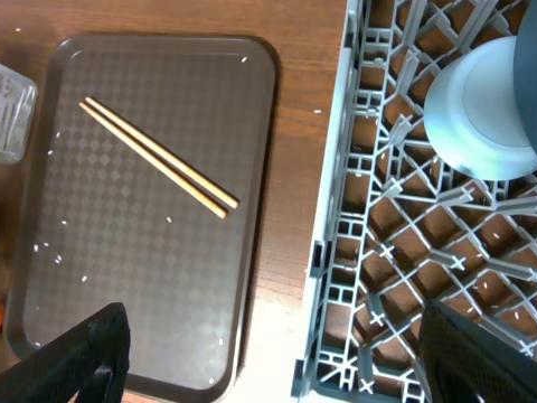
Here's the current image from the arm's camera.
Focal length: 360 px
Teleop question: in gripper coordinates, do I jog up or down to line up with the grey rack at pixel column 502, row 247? Down
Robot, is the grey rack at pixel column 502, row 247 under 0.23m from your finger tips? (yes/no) No
